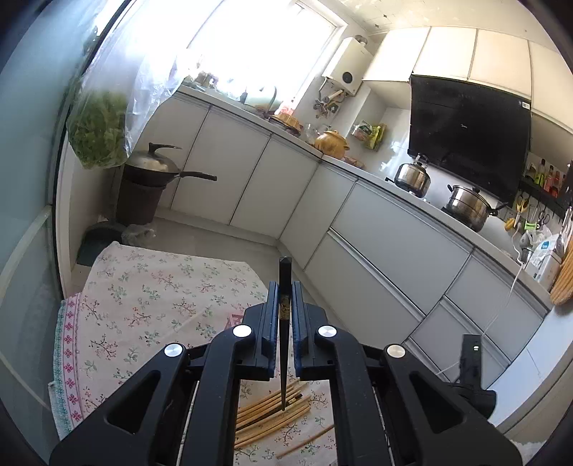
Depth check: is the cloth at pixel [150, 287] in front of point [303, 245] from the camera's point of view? yes
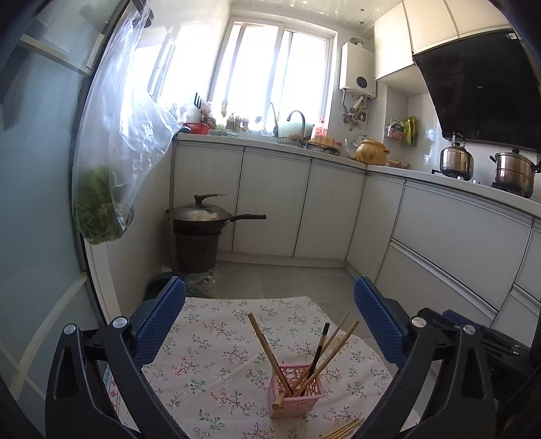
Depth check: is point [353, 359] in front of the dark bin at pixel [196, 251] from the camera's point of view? yes
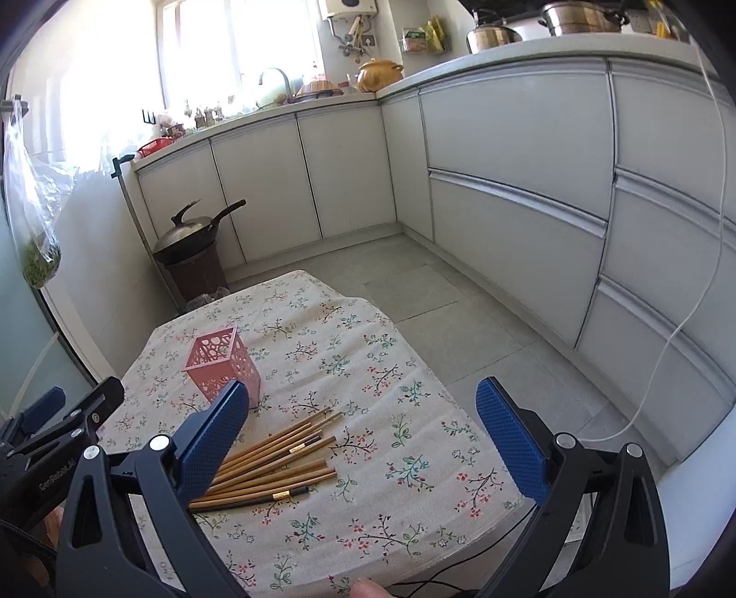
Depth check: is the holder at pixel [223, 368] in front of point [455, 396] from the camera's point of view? yes
